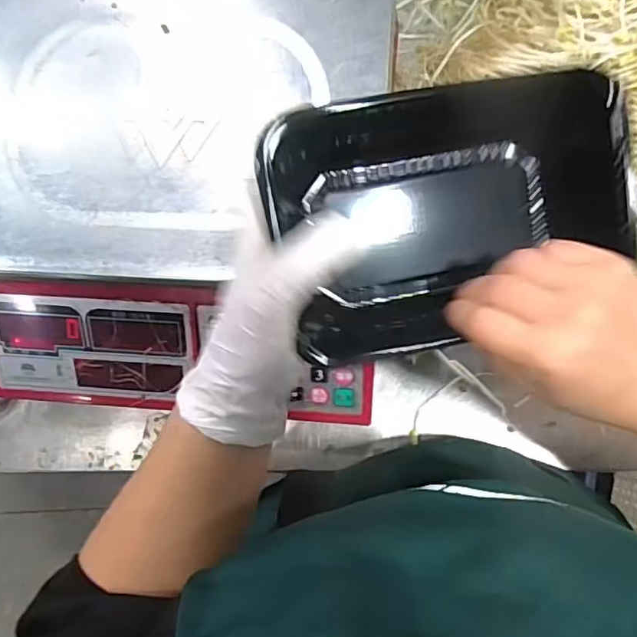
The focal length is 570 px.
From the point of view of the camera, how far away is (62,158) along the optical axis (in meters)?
0.405

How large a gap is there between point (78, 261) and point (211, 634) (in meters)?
0.262

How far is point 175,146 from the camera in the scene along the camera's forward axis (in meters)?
0.391

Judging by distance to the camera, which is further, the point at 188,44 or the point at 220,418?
the point at 188,44

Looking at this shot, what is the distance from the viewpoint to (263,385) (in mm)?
270

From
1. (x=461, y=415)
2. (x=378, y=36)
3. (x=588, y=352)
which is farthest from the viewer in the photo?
(x=461, y=415)

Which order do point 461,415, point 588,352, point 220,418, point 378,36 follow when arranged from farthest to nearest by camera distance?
1. point 461,415
2. point 378,36
3. point 220,418
4. point 588,352

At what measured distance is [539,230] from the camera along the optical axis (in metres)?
0.332

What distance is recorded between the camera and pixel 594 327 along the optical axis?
232 mm

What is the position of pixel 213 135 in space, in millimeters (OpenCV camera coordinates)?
(-68, -119, 389)

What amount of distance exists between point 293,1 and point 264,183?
0.200 metres

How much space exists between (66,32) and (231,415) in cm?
31.0

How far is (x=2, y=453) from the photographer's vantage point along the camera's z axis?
48.6cm

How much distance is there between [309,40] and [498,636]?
0.365 metres

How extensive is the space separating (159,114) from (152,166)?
36 millimetres

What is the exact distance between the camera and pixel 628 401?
0.242 meters

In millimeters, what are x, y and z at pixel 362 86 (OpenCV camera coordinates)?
(30, -151, 382)

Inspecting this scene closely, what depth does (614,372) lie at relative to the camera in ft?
0.783

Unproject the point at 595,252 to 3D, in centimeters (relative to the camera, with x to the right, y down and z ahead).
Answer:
(12.5, -3.0, 25.3)

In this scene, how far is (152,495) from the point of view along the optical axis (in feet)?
1.006

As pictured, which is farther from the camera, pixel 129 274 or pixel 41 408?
pixel 41 408

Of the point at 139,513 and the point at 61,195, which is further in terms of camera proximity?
the point at 61,195

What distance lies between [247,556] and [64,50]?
14.24 inches
